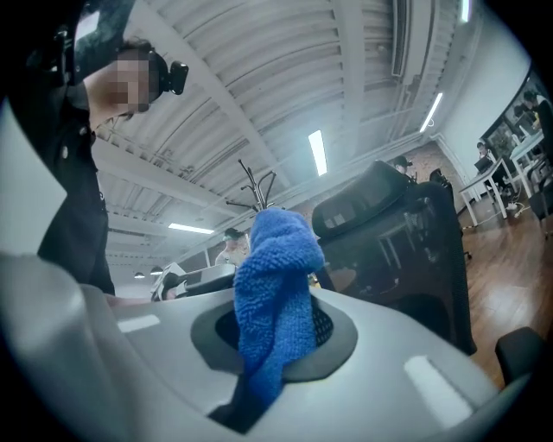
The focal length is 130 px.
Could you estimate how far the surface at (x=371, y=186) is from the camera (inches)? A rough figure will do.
Its depth is about 14 inches.

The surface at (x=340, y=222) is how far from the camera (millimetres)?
Around 438 millimetres.

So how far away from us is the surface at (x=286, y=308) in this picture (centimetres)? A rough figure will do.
Close to 6 centimetres.

